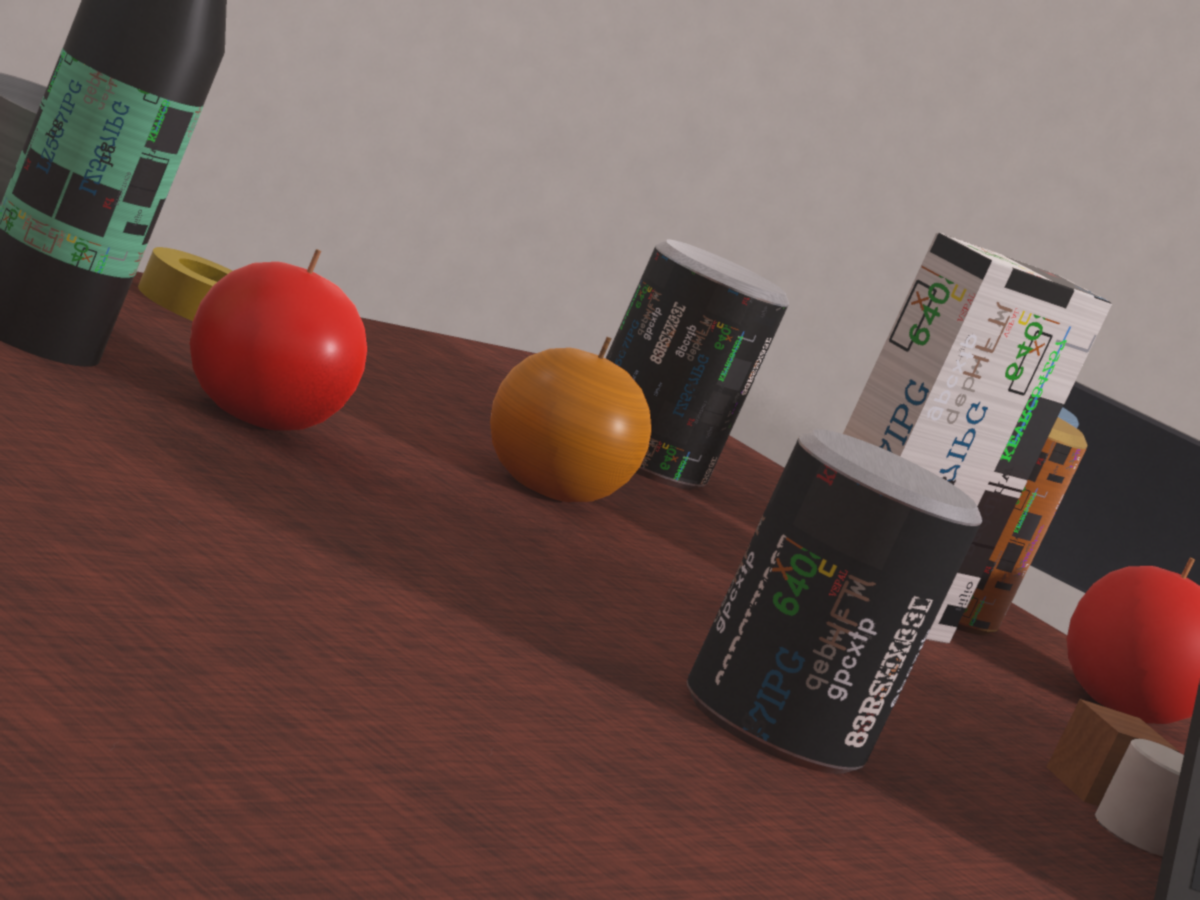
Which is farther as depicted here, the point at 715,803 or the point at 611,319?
the point at 611,319

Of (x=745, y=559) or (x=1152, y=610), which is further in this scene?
(x=1152, y=610)

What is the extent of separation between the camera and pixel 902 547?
38.47 inches

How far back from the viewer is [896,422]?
4.024ft

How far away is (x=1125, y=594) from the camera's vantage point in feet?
4.236

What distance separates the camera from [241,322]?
110.2 cm

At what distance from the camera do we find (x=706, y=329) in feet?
4.445

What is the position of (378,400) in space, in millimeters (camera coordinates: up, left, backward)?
(23, 104, -1282)

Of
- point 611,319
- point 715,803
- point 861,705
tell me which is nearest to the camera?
point 715,803

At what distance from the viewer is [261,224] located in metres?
3.864

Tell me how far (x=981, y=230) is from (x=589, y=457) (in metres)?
3.186

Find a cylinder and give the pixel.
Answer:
(1142, 796)

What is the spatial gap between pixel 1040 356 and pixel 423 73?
106.50 inches

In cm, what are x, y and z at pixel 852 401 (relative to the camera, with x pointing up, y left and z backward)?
(7.7, -40.1, -433.8)

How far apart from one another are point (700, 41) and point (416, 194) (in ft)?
1.576

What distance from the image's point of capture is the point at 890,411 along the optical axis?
4.035ft

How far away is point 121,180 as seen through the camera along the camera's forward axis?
108.1 centimetres

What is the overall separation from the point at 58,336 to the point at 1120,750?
464mm
